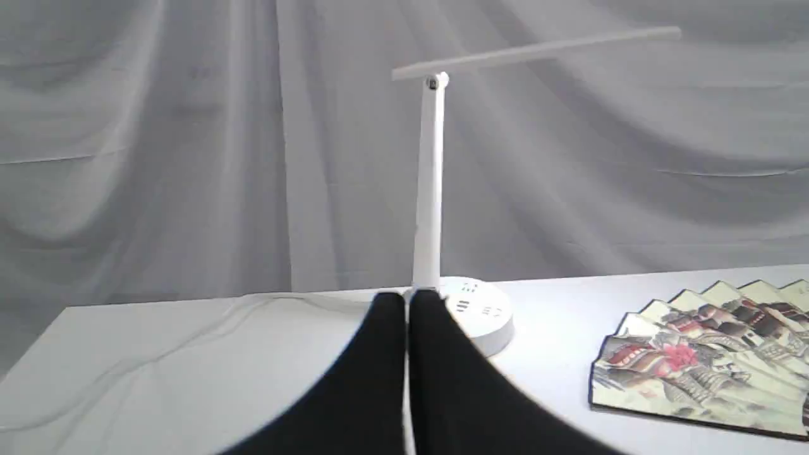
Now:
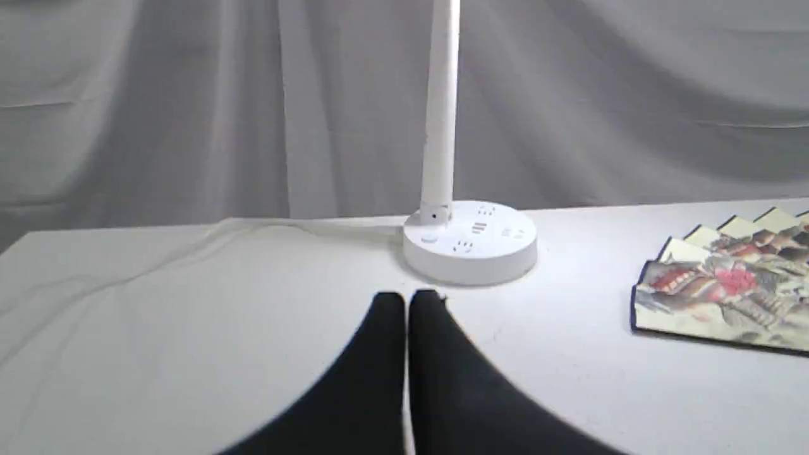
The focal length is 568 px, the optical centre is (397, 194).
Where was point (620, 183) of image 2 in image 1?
[601, 226]
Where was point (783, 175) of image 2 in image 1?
[752, 218]
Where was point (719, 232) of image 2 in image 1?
[669, 307]
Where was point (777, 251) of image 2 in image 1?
[717, 326]
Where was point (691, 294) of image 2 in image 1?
[641, 370]
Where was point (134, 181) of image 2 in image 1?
[145, 230]
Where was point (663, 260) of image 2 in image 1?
[620, 335]
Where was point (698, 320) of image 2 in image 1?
[644, 395]
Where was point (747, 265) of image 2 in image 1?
[689, 341]
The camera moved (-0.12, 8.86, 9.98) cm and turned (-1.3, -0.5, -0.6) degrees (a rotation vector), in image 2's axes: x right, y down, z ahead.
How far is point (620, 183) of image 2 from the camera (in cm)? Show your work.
Match in image 1: (601, 226)
Lens distortion: small
With the camera's turn undone = (601, 226) rotated by (1.3, 0.5, 0.6) degrees = (606, 215)
Parallax in y = 215 - 183 = 32 px
Pixels from centre = 215 - 194 = 21 px
Depth = (focal length * move down - pixels from centre * move ahead) / parallax = (568 * 8.86 - 21 * 9.98) / 32 = (5032.48 - 209.58) / 32 = 4822.9 / 32 = 150.7 cm
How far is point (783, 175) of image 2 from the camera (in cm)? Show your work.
Match in image 1: (752, 218)
Lens distortion: small
With the camera's turn undone = (752, 218) rotated by (1.3, 0.5, 0.6) degrees = (758, 209)
Parallax in y = 209 - 175 = 34 px
Pixels from centre = 209 - 194 = 15 px
Depth = (focal length * move down - pixels from centre * move ahead) / parallax = (568 * 8.86 - 15 * 9.98) / 34 = (5032.48 - 149.7) / 34 = 4882.78 / 34 = 143.6 cm
